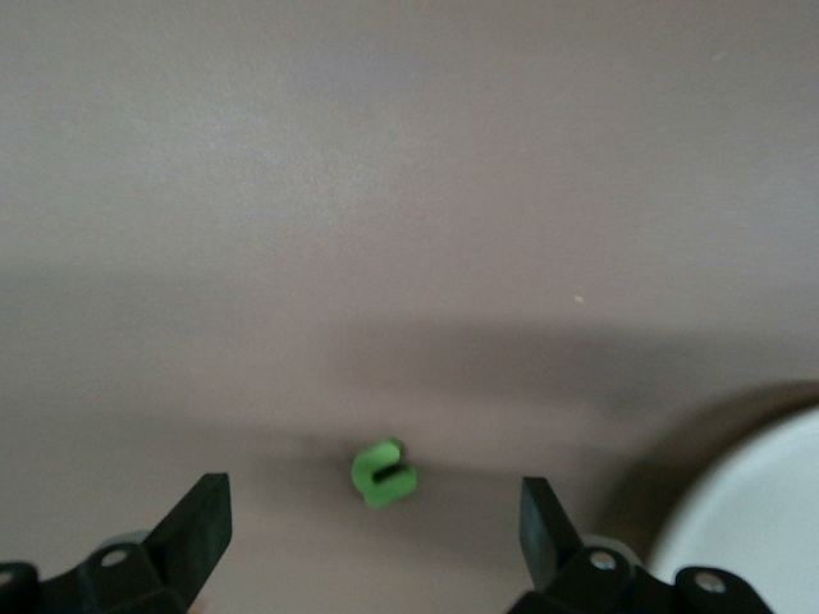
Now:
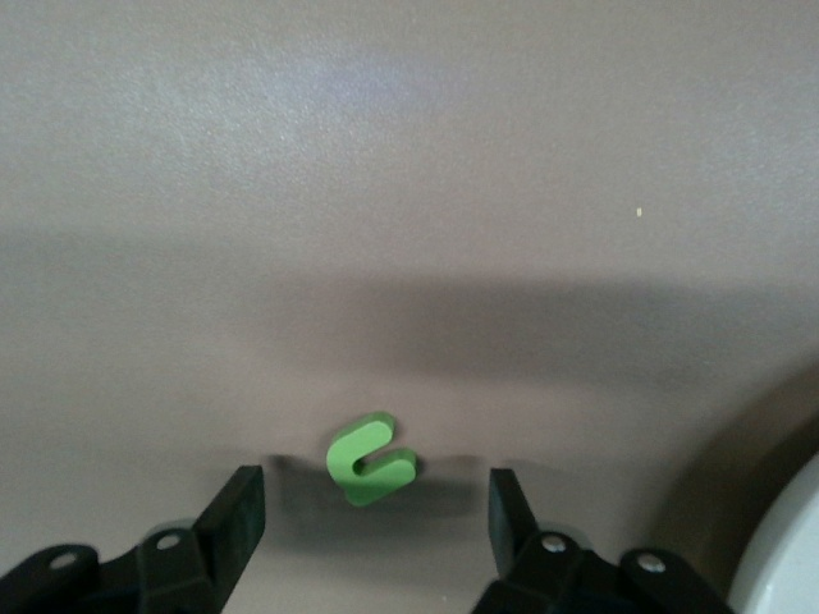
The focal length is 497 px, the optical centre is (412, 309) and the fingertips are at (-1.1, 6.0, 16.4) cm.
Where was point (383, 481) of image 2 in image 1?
[393, 489]
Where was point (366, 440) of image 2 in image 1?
[380, 458]
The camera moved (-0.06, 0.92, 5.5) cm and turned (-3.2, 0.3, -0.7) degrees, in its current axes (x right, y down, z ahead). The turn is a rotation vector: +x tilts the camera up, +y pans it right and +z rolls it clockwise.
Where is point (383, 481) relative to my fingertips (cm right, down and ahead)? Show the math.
In image 1: (393, 489)
Lens distortion: small
With the camera's turn undone = (393, 489) rotated by (3.2, -0.3, 0.7) degrees = (389, 458)
Parallax in y = 458 - 481 = -23 px
Pixels from centre = 458 - 309 = 149 px
Depth = (focal length * move down - pixels from centre * move ahead) / parallax = (497 * 0.92 - 149 * 5.5) / (-23) = (457.24 - 819.5) / (-23) = -362.26 / (-23) = 15.8 cm
Right of the camera = (x - centre x) * depth / focal length = (383 - 412) * 15.8 / 497 = -0.9 cm
Down from the camera = (y - centre y) * depth / focal length = (481 - 309) * 15.8 / 497 = 5.5 cm
From the fingertips = (right, down, depth) - fingertips = (-0.9, 5.5, 15.8) - (-1.1, 6.0, 16.4) = (0.2, -0.5, -0.6) cm
Is that point where the fingertips would close? yes
